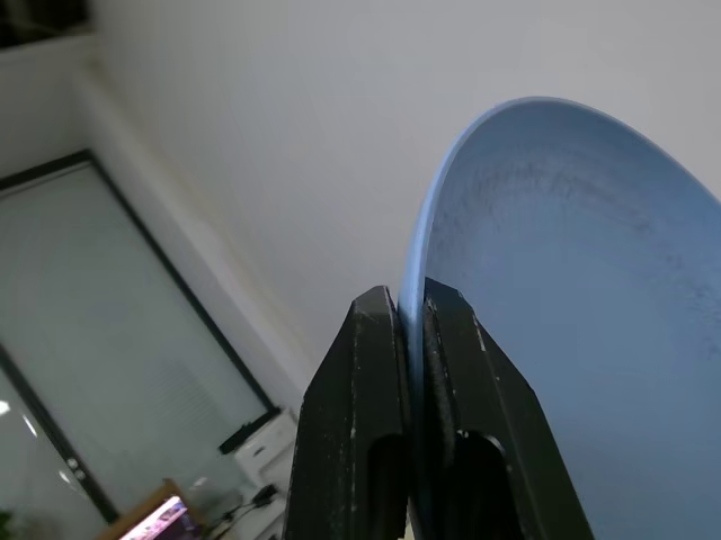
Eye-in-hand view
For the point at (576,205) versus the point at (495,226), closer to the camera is the point at (495,226).
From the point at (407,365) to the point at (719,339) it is 6.8 in.
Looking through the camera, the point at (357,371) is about 2.6 in away.
